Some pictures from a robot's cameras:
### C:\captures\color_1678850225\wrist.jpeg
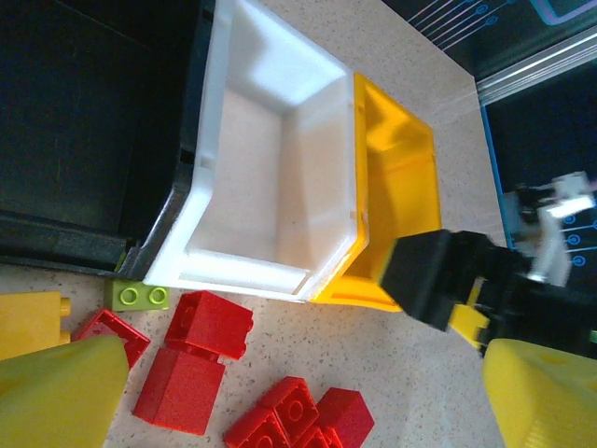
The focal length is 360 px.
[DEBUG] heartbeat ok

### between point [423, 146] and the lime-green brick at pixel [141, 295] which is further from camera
Point [423, 146].

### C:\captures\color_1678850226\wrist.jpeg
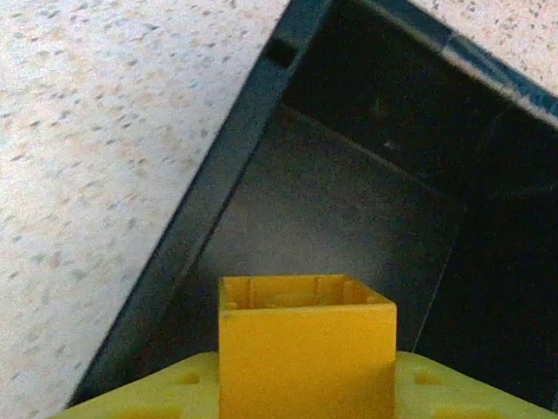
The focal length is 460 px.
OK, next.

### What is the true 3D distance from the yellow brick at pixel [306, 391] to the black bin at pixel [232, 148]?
About 5.7 cm.

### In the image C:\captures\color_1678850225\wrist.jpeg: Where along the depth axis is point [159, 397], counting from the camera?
About 19.4 cm.

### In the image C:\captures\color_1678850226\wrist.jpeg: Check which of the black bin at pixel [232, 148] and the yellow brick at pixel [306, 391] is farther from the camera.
The black bin.

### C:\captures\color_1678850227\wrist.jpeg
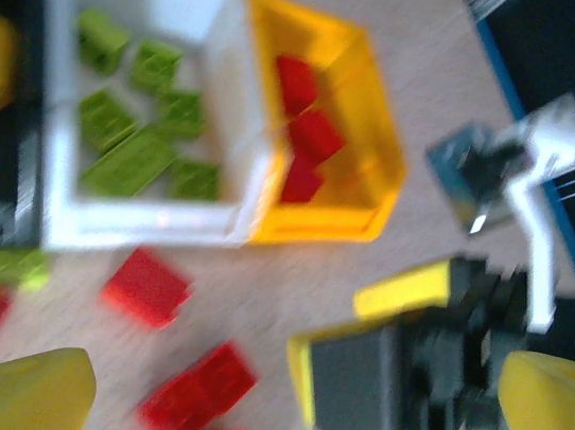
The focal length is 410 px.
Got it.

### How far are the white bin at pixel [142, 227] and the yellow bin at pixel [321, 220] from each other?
About 12.9 cm.

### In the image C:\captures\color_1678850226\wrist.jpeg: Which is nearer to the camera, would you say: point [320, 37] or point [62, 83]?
Point [320, 37].

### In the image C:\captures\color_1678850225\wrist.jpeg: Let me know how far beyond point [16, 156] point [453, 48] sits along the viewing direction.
About 44.8 cm.

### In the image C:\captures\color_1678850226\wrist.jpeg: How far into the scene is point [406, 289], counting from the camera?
About 19.2 cm.

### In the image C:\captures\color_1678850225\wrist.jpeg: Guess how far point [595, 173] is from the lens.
About 61.3 cm.

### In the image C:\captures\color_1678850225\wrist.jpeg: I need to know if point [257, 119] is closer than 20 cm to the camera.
No.

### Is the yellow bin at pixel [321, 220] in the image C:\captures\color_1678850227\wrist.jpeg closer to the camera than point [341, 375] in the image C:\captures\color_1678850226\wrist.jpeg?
No.

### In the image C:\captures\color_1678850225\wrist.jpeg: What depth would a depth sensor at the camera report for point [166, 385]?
About 19.4 cm.

